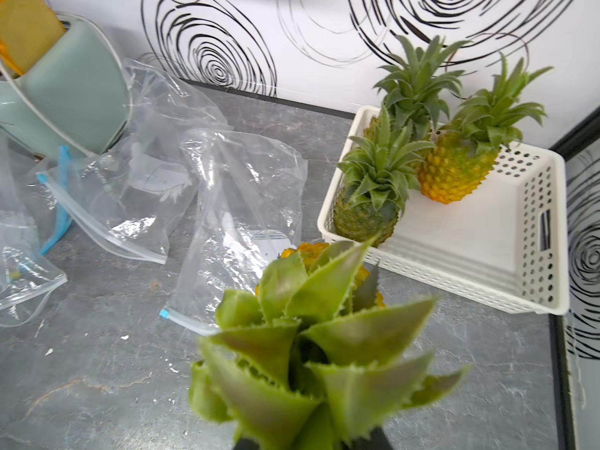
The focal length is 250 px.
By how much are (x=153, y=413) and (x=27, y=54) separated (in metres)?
0.551

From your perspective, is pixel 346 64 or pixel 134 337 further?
pixel 346 64

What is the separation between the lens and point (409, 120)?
293 mm

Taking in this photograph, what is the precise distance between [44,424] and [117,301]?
0.551ft

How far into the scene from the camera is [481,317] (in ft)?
1.264

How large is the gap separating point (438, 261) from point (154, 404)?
1.591 feet

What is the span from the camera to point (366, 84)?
0.525 meters

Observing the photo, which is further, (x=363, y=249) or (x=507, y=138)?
(x=507, y=138)

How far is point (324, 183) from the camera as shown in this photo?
19.76 inches

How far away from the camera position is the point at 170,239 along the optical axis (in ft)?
1.565

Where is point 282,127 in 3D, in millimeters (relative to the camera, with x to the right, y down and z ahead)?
(-37, -202, 564)

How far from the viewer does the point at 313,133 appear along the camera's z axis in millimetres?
551

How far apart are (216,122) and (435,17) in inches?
16.63

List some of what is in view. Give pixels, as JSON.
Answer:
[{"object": "clear zip-top bag", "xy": [237, 218]}]

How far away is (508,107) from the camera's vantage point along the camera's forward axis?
0.300 meters

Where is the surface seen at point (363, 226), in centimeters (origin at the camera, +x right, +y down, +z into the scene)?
(8.9, 0.2, 35.1)

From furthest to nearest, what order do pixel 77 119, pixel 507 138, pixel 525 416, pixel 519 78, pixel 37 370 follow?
pixel 77 119
pixel 37 370
pixel 525 416
pixel 507 138
pixel 519 78

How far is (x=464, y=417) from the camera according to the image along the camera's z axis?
0.340 metres
